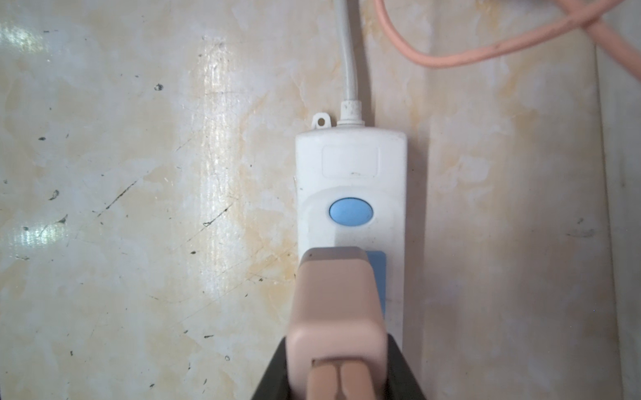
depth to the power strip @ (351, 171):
124 mm
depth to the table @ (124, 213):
172 mm
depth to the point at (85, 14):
156 mm
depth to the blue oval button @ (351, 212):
127 mm
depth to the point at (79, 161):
170 mm
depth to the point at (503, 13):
131 mm
